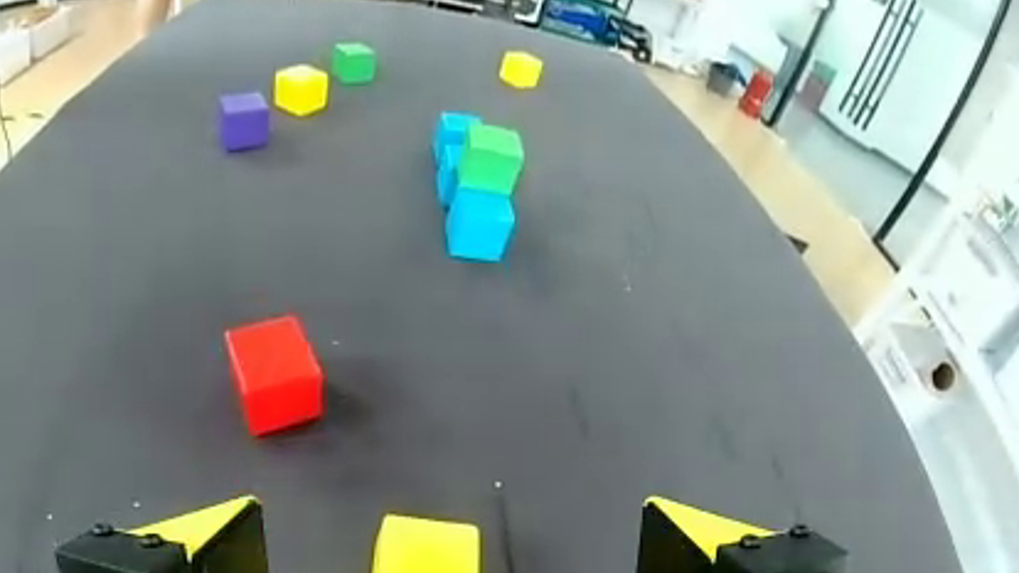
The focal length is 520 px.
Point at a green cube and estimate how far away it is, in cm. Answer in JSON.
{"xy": [491, 163], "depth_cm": 26.8}
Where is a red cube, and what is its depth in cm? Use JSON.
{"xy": [276, 372], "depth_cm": 17.4}
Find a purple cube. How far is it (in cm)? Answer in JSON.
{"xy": [244, 114], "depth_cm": 29.9}
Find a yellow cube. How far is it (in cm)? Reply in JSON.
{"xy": [424, 561], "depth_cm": 14.2}
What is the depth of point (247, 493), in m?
0.170
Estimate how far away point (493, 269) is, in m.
0.289
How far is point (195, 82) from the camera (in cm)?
37.6
